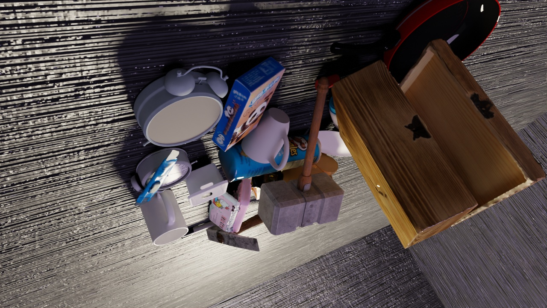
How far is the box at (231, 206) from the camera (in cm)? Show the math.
Opposite edges: (246, 178), (226, 231)
Real size parallel to the image plane ≈ 14.3 cm
Size in the image = √((246 − 226)² + (231 − 178)²) = 57 px
Focal length ≈ 390 px
Distance = focal length × real size / size in the image = 390 × 14.3 / 57 = 97.8 cm
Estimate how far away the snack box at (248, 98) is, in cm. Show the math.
Opposite edges: (271, 56), (224, 151)
Real size parallel to the image plane ≈ 16.7 cm
Size in the image = √((271 − 224)² + (151 − 56)²) = 106 px
Distance = focal length × real size / size in the image = 390 × 16.7 / 106 = 61.4 cm
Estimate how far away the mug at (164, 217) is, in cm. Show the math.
Opposite edges: (154, 195), (173, 241)
Real size parallel to the image plane ≈ 10.2 cm
Size in the image = √((173 − 154)² + (241 − 195)²) = 50 px
Distance = focal length × real size / size in the image = 390 × 10.2 / 50 = 79.6 cm
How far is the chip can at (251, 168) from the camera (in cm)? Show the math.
Opposite edges: (221, 166), (320, 143)
Real size parallel to the image plane ≈ 21.5 cm
Size in the image = √((320 − 221)² + (166 − 143)²) = 102 px
Distance = focal length × real size / size in the image = 390 × 21.5 / 102 = 82.2 cm
